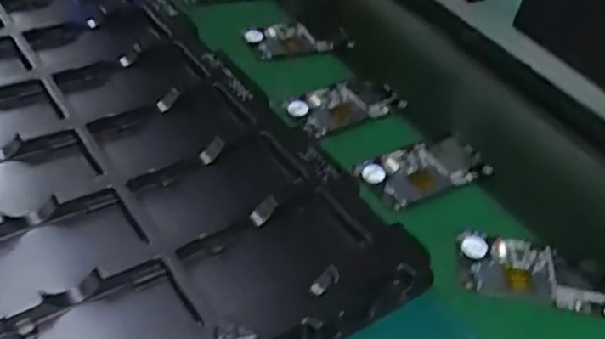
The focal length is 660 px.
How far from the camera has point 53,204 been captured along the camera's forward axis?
1.661ft

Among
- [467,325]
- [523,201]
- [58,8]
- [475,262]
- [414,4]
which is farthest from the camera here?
[414,4]

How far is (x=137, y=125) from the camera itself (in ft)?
1.957

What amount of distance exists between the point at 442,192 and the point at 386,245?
0.401ft

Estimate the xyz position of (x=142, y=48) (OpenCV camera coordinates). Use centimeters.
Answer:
(-16.5, -12.5, 68.1)

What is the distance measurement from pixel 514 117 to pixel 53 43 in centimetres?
53.2

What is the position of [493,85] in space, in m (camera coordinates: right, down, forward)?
(0.237, -0.105, 0.819)

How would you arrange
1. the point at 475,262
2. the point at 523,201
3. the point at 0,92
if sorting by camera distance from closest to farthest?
the point at 475,262 < the point at 0,92 < the point at 523,201

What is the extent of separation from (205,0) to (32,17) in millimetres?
200

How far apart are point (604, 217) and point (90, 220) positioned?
57.5cm

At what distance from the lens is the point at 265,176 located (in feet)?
1.845

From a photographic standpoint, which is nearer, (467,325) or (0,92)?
(467,325)

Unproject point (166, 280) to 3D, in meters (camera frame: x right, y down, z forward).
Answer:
(-0.097, 0.080, 0.472)

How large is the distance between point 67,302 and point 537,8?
56.3 centimetres

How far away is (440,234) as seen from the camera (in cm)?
55.3

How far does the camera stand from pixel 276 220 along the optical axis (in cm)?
52.3

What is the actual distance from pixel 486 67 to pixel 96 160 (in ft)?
1.648

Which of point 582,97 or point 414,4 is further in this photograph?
point 414,4

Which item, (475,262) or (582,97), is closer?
(475,262)

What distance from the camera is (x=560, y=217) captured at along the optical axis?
78.8 cm

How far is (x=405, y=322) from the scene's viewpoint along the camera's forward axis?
0.467m

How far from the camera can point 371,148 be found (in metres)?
0.651

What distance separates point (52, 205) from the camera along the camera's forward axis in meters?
0.506
